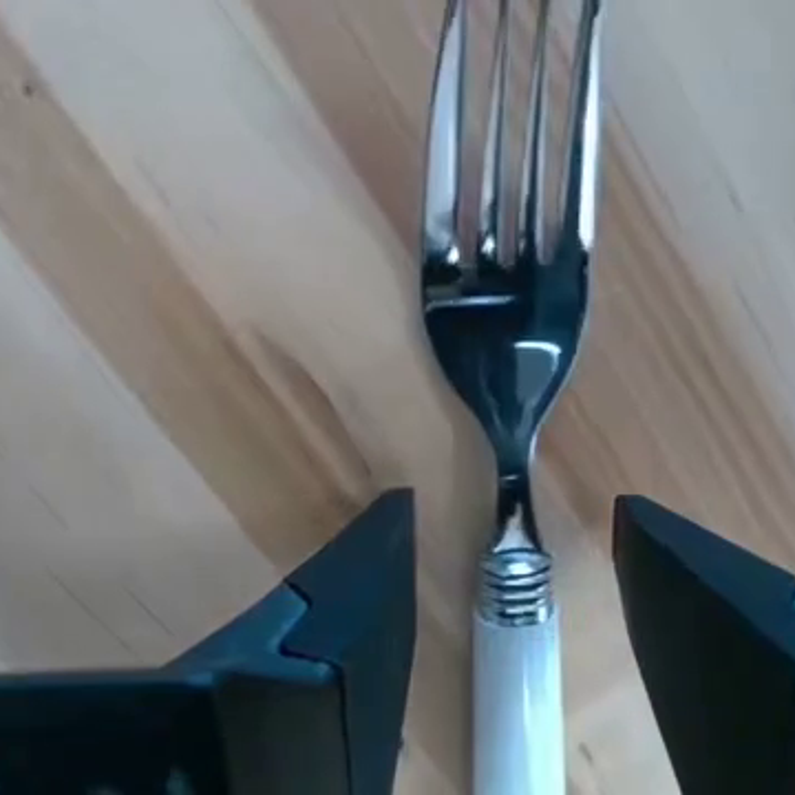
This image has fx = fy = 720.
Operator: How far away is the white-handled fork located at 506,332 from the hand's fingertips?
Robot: About 2.9 centimeters
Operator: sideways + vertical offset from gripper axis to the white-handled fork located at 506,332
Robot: 0.5 centimeters left, then 2.8 centimeters up
